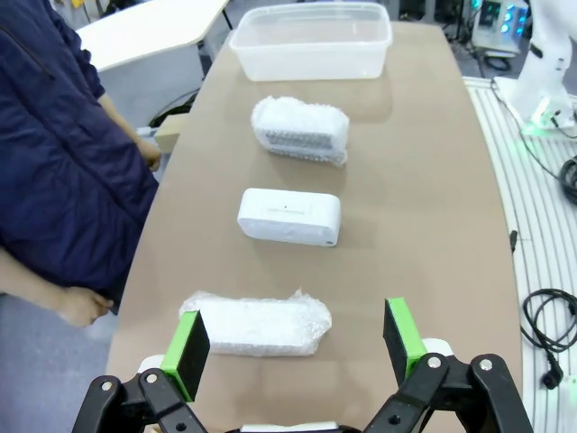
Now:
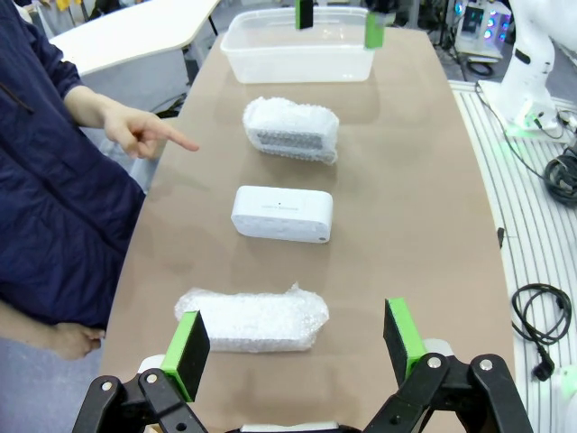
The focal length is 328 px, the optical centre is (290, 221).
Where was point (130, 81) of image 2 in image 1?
[145, 76]
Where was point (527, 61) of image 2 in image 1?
[540, 56]
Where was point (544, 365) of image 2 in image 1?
[553, 373]
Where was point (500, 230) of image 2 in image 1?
[514, 233]
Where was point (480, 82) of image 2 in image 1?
[495, 79]
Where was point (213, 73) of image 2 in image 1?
[223, 71]
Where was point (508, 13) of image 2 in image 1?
[525, 6]
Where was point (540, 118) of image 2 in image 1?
[556, 117]
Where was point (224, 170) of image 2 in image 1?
[232, 171]
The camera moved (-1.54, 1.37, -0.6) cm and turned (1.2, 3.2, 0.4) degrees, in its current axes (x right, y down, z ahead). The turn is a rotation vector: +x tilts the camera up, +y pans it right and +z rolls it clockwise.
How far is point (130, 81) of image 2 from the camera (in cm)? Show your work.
Same point in image 1: (145, 76)
Lens distortion: too large to triangulate
Depth by eye ~ 237.9 cm
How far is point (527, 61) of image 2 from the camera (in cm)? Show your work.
Same point in image 1: (540, 56)
Lens distortion: too large to triangulate
Depth by eye ~ 58.0 cm
